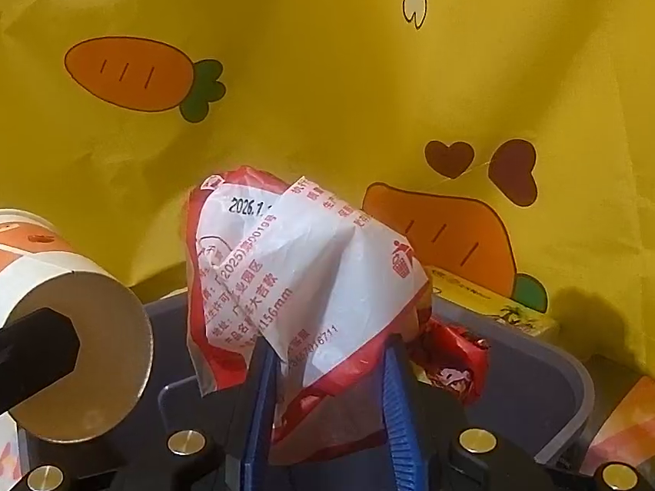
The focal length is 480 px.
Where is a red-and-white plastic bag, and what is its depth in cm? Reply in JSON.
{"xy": [294, 267], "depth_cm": 11.0}
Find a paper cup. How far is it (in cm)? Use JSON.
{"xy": [4, 264], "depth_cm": 11.7}
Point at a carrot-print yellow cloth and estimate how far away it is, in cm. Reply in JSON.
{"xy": [602, 14], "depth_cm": 21.4}
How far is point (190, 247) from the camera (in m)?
0.120
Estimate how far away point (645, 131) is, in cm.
22.4
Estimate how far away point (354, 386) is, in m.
0.112
